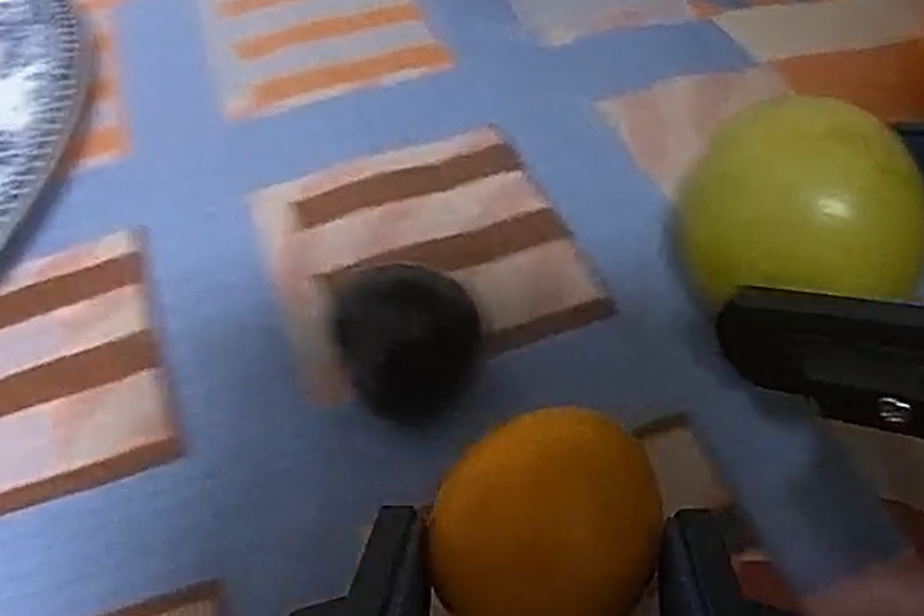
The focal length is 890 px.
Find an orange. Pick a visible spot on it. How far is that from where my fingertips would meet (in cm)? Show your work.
Where the fingertips would meet: pixel (540, 539), depth ≈ 13.1 cm
Orange: pixel (549, 516), depth ≈ 11.1 cm
Ahead = object depth - fingertip depth = 11.1 - 13.1 = -2.0 cm
Right of the fingertips ≈ 0.1 cm
Down from the fingertips ≈ -0.8 cm
Total distance = √(ahead² + right² + down²) = √((-2.0)² + 0.1² + (-0.8)²) = 2.2 cm
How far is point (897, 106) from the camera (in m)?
0.23
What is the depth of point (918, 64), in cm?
24.0
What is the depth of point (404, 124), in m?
0.21
